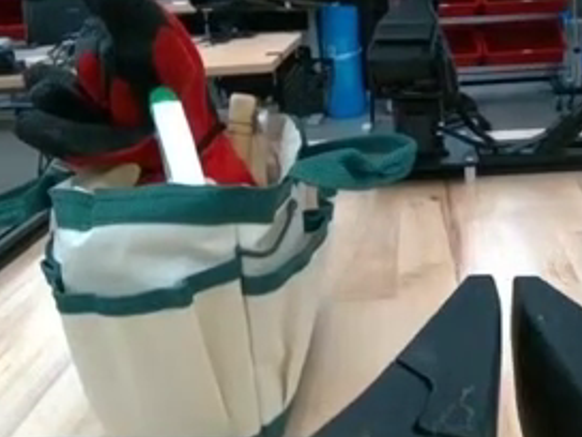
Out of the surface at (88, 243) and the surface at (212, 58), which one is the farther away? The surface at (212, 58)
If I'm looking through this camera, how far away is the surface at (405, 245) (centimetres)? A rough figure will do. 60cm
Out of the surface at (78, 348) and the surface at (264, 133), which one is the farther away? The surface at (264, 133)
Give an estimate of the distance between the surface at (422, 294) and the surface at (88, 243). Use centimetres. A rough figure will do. 26cm
